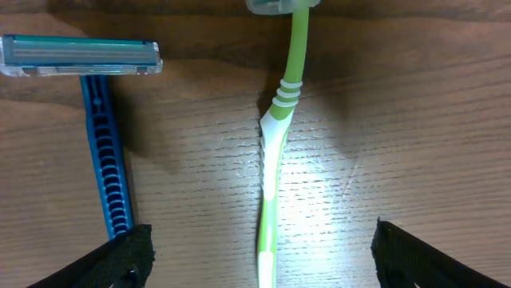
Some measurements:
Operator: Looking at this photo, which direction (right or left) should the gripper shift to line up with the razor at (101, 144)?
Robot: left
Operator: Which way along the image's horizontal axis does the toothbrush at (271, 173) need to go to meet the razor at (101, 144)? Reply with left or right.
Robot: left
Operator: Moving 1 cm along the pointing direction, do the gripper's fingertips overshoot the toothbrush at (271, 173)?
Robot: Nope
